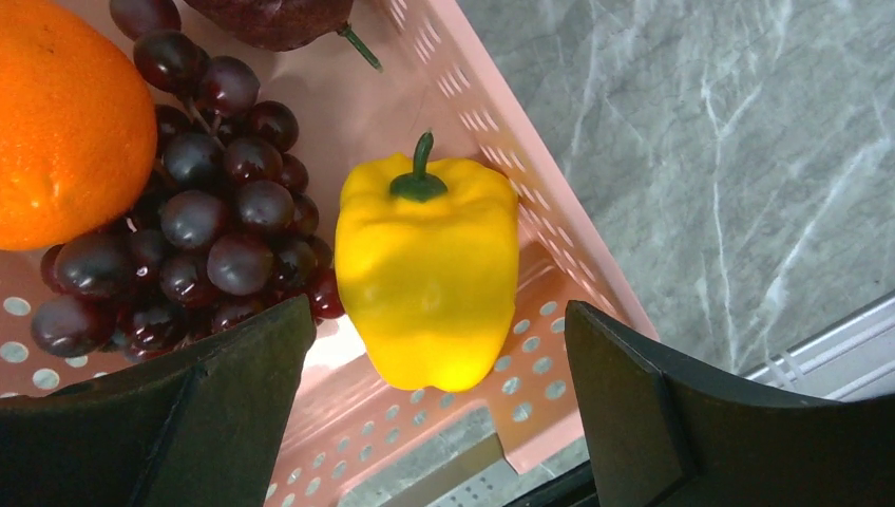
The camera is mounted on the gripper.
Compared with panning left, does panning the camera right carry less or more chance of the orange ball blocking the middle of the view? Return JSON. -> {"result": "less"}
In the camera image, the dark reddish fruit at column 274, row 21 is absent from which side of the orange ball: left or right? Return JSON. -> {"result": "left"}
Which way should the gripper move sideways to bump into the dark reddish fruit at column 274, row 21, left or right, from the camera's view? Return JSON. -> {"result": "left"}
